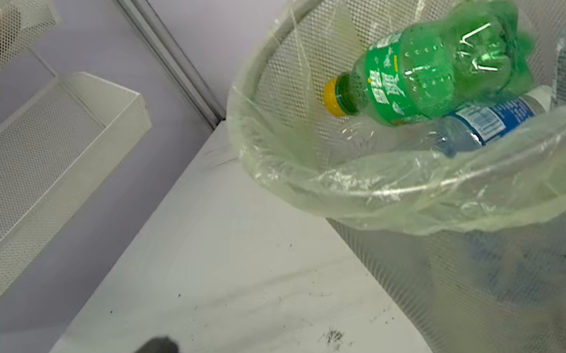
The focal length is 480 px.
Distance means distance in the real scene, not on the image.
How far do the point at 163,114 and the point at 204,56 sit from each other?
11.6 centimetres

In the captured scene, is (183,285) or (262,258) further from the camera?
(183,285)

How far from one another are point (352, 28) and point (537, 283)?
0.23 m

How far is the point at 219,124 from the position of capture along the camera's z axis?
91.9 cm

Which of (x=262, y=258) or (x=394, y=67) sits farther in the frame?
(x=262, y=258)

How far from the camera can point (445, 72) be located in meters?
0.28

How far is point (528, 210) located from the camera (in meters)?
0.18

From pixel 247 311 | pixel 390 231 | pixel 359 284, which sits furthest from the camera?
pixel 247 311

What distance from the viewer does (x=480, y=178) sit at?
7.04 inches

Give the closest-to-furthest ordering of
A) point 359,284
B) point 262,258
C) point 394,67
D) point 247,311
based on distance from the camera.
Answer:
point 394,67
point 359,284
point 247,311
point 262,258

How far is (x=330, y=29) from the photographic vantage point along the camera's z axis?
1.224 ft

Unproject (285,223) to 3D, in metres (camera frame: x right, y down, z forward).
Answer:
(0.010, 0.053, 0.659)

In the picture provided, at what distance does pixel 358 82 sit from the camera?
323mm

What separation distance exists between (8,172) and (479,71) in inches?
24.18

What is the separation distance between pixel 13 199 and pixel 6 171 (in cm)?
3.3

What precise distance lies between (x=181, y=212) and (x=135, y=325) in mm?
164

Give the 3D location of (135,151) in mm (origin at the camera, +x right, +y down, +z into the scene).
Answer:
(-225, -46, 861)

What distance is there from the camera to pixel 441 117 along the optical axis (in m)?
0.30

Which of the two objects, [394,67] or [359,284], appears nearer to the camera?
[394,67]

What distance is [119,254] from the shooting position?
2.810ft

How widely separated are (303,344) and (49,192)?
0.32 metres

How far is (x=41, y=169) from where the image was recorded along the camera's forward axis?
702mm

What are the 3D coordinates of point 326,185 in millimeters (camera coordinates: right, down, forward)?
(20, 3, 209)
